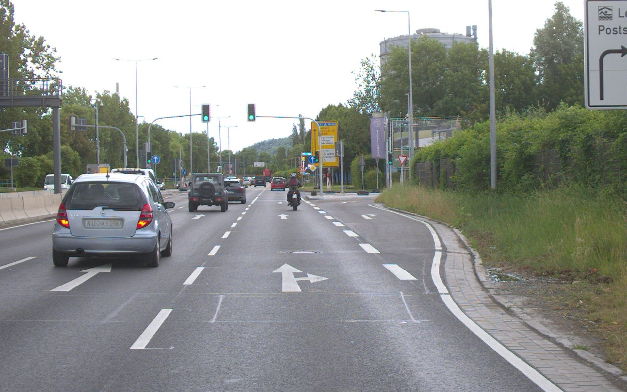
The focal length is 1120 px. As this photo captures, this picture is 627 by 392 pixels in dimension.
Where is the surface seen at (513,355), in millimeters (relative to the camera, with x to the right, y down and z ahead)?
(1747, 1405, 9668)

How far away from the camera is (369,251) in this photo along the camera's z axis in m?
23.5

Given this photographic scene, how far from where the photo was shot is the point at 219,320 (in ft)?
39.3

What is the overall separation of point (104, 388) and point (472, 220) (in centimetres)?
2594

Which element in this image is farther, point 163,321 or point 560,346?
point 163,321

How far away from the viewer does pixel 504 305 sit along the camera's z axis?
45.2 feet

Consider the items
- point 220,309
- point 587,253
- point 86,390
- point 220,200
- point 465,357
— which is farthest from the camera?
point 220,200

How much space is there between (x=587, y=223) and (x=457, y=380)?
39.8 feet

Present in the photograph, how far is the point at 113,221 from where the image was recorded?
1775 centimetres

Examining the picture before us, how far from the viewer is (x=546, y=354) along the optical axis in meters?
9.80

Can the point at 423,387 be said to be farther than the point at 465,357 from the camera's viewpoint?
No

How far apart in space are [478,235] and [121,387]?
21.1 m

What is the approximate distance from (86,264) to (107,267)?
730 mm

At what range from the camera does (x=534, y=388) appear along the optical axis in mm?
8104

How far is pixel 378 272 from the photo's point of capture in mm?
17920

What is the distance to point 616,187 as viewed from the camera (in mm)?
25798

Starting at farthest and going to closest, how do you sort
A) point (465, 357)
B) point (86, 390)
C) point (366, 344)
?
point (366, 344), point (465, 357), point (86, 390)

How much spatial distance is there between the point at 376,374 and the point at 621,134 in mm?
20686

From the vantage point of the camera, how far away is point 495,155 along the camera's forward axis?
37937 millimetres

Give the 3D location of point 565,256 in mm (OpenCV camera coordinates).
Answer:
(4212, 1062, 18535)

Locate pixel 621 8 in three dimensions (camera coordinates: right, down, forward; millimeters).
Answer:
(4832, -2850, 17450)

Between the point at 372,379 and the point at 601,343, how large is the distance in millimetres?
2873

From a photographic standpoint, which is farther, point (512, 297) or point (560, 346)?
point (512, 297)
